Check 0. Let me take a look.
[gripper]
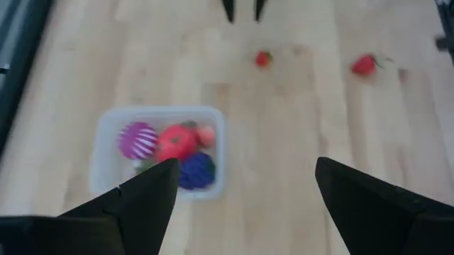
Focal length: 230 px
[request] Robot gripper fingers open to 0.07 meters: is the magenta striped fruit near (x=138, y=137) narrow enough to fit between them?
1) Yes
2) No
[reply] 1) Yes
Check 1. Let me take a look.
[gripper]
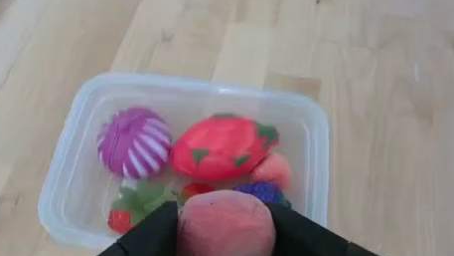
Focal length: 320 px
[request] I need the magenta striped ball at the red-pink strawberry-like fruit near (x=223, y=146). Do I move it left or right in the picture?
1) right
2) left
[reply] 1) right
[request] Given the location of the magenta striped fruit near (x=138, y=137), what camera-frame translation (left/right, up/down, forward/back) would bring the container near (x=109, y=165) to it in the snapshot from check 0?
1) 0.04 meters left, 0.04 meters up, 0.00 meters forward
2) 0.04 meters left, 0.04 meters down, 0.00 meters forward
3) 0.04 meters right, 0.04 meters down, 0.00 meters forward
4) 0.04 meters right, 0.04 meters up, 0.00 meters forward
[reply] 4) 0.04 meters right, 0.04 meters up, 0.00 meters forward
